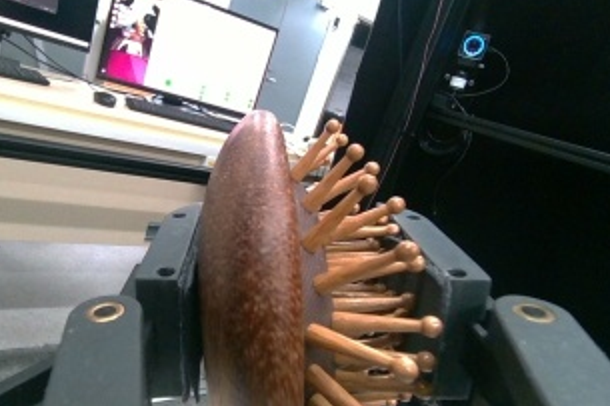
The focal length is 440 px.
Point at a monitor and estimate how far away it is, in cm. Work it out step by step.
Pixel: (185, 51)
Edges: (108, 24), (266, 67)
Size in pixels = √((266 − 108)² + (67 − 24)²) = 164 px
Physical size ≈ 60.0 cm
Distance from the camera = focal length × physical size ÷ size in pixels = 440 × 60.0 ÷ 164 = 161.0 cm
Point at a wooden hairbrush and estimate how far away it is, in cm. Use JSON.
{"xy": [287, 371], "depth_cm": 6.9}
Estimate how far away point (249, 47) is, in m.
1.647
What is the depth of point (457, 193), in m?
1.337
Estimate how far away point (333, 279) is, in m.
0.089
